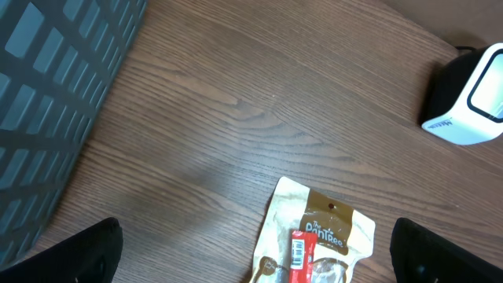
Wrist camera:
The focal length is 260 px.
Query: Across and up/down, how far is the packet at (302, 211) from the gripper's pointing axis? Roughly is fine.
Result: 6 cm to the right; 15 cm down
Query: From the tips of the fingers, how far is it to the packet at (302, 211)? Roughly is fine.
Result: About 24 cm
